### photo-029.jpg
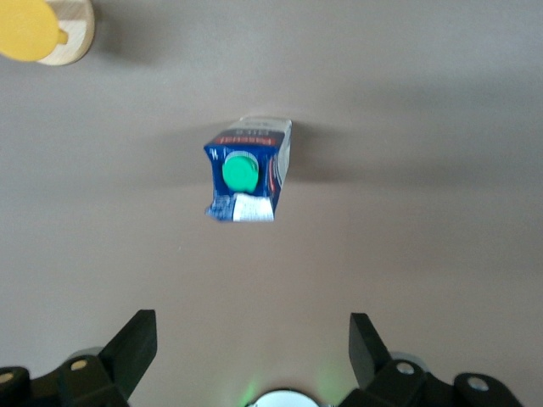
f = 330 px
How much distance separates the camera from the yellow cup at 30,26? Approximately 324 millimeters
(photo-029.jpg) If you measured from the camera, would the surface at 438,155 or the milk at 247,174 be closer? The milk at 247,174
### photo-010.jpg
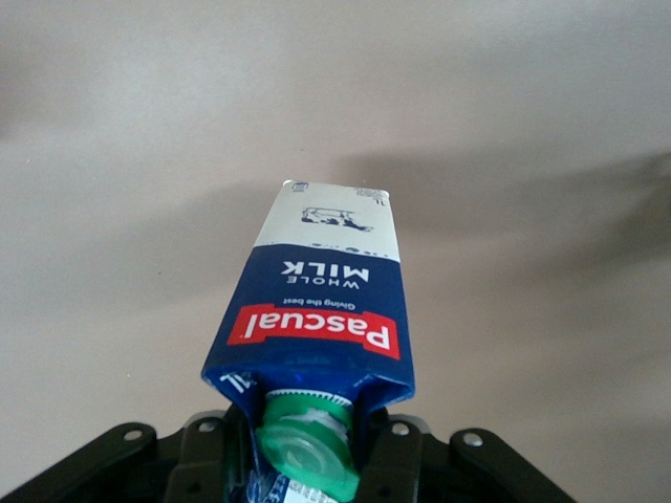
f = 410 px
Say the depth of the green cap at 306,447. Approximately 121 millimeters
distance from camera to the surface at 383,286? Approximately 162 millimeters
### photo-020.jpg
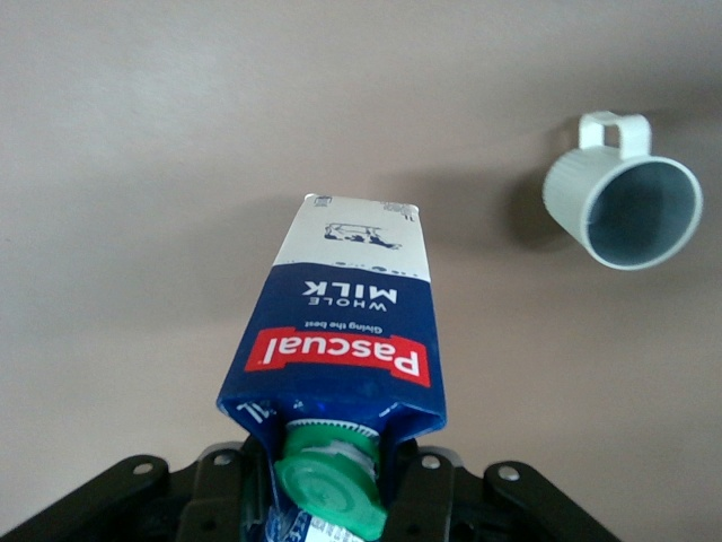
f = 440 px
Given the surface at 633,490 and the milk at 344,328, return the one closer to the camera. The milk at 344,328
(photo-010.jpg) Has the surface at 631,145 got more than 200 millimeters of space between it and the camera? Yes
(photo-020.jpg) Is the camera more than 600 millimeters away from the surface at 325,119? No
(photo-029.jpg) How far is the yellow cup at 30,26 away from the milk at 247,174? Approximately 267 millimeters
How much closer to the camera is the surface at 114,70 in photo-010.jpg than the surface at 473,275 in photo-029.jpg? 178 millimeters
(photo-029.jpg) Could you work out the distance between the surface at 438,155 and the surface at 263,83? Approximately 269 millimeters
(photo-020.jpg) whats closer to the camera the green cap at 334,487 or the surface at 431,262 The green cap at 334,487
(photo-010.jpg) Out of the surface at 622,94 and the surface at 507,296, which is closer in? The surface at 622,94
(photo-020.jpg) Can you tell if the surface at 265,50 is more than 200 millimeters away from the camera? Yes
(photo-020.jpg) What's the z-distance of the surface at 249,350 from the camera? Approximately 135 millimeters
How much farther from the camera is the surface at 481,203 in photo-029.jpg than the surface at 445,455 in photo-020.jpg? 370 millimeters
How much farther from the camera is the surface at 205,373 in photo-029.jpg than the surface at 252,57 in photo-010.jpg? 315 millimeters
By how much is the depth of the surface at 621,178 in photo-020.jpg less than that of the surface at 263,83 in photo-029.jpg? 70 millimeters
